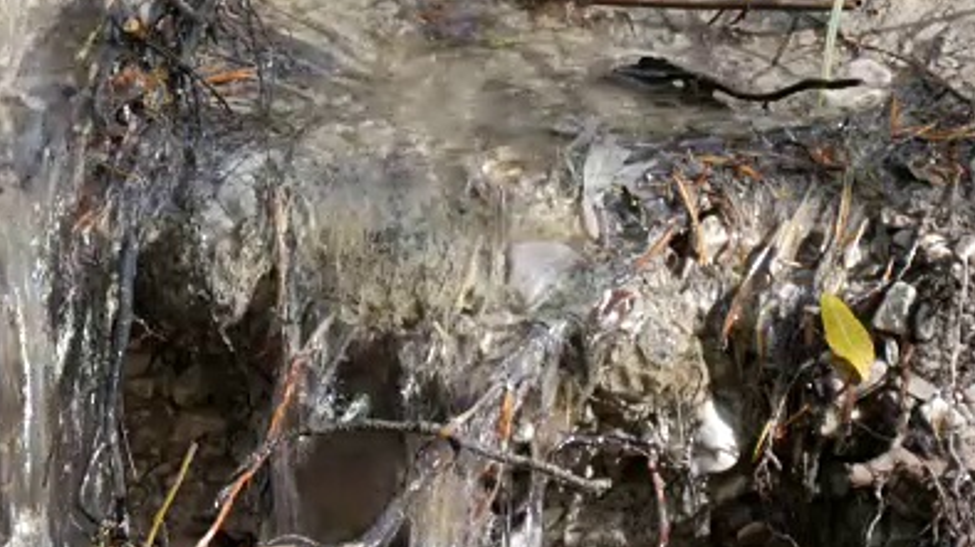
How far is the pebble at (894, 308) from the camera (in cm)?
269.9
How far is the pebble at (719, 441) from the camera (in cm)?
274.2
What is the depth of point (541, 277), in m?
2.721
